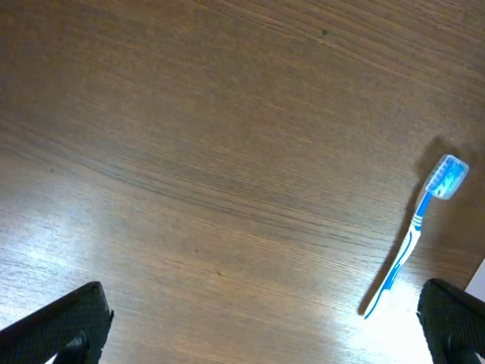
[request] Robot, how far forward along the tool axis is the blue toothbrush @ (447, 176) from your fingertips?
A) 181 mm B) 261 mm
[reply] A
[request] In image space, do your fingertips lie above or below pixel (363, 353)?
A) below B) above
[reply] B
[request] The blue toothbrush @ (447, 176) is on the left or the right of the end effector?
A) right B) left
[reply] A
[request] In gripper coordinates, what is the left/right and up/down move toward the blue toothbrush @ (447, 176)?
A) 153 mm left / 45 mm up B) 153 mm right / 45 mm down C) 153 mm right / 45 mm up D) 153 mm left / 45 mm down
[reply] B
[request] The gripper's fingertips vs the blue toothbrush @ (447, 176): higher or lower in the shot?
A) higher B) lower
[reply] B
